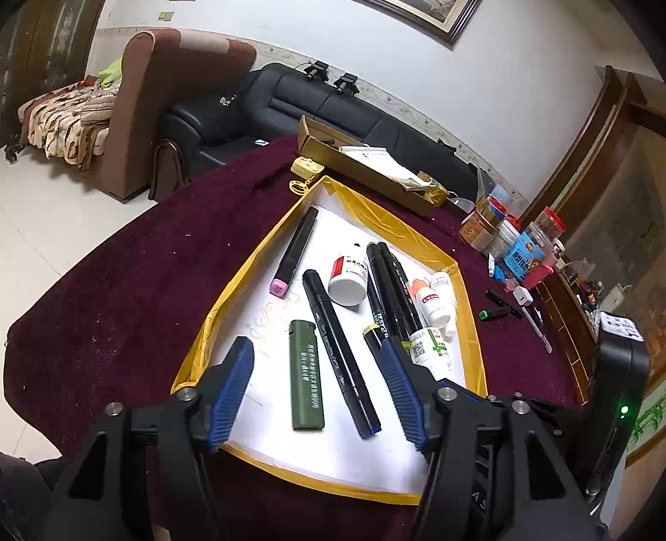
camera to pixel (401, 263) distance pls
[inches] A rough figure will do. Roughly 13 inches from the viewpoint.
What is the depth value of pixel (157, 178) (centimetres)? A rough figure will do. I'd say 109 centimetres.
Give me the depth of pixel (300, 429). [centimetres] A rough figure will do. It's roughly 14 centimetres from the lens.
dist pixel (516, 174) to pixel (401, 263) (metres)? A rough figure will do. Just about 1.88 metres.
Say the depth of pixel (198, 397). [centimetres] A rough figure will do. Estimated at 7 centimetres.
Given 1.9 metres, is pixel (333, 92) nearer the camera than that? yes
